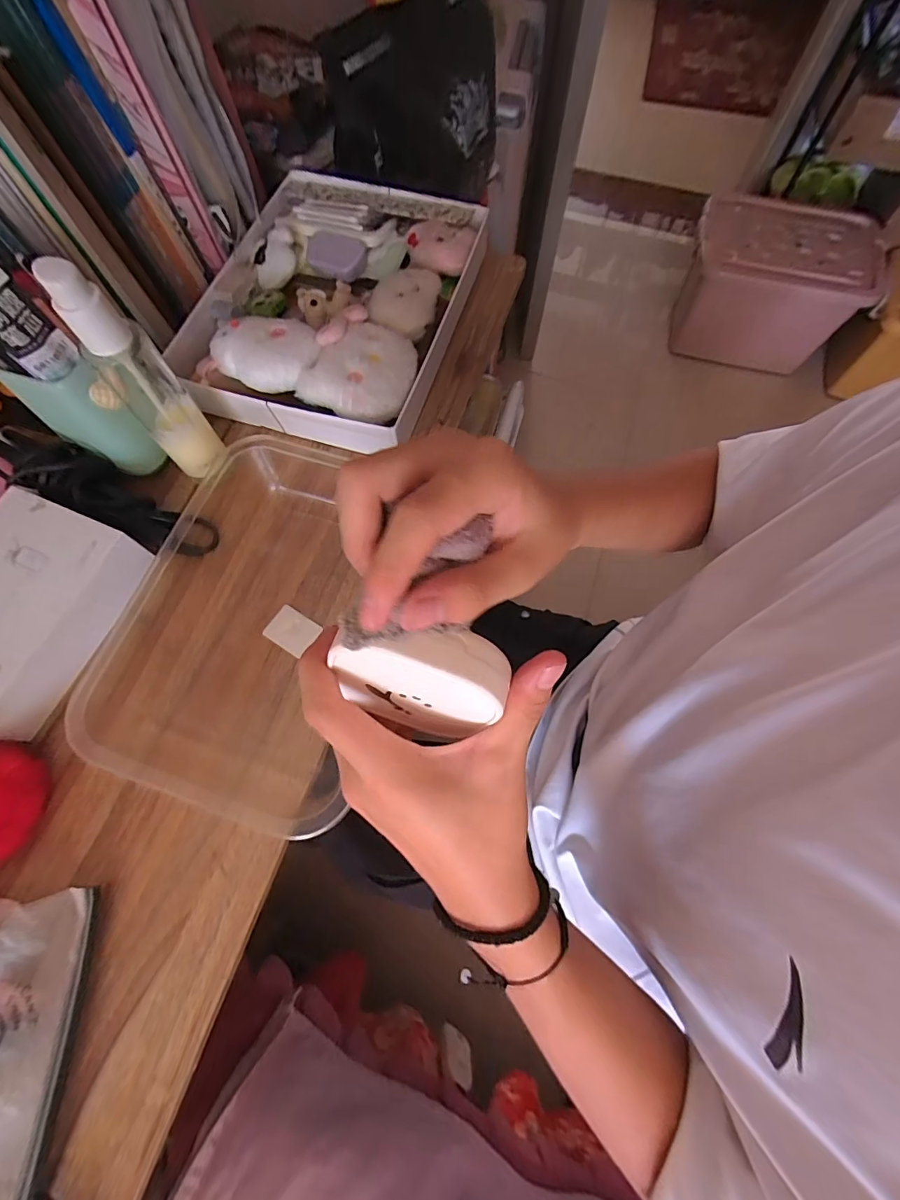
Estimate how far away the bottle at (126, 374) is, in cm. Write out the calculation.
Endpoints: (47, 255), (212, 472)
Physical size: about 19.6 cm
Apparent size = sqrt((212 - 47)^2 + (472 - 255)^2) = 273 px
Focal length: about 460 px
Depth = focal length * physical size / apparent size = 460 * 19.6 / 273 = 33.0 cm
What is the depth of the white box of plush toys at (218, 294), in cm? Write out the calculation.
Endpoints: (373, 186), (273, 431)
Physical size: about 25.7 cm
Apparent size = sqrt((373 - 273)^2 + (431 - 186)^2) = 265 px
Depth = focal length * physical size / apparent size = 460 * 25.7 / 265 = 44.6 cm
